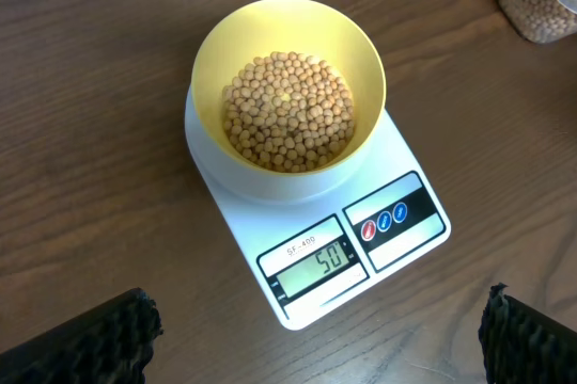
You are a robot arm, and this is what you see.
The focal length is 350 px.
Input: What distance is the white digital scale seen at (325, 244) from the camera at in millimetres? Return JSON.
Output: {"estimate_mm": 256}
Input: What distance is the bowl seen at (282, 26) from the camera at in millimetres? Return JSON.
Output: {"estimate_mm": 234}
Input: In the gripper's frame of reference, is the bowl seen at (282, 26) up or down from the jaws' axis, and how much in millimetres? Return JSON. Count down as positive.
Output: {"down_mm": -71}
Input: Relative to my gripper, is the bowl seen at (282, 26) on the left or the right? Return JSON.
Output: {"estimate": "left"}
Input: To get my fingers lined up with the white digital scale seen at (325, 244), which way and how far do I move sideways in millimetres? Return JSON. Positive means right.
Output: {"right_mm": 3}
